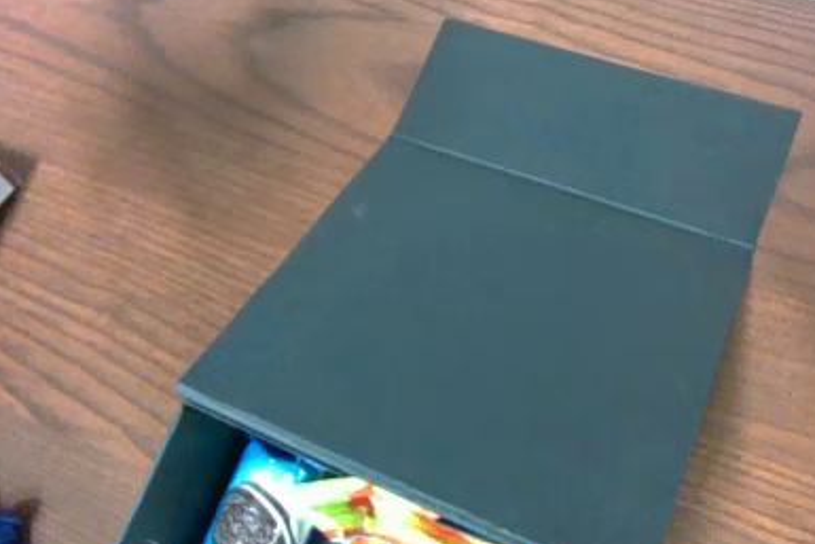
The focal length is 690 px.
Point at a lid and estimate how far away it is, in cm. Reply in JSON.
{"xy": [473, 346], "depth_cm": 29.6}
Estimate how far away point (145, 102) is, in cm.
41.2
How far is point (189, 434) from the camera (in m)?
0.291
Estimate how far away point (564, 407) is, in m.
0.279
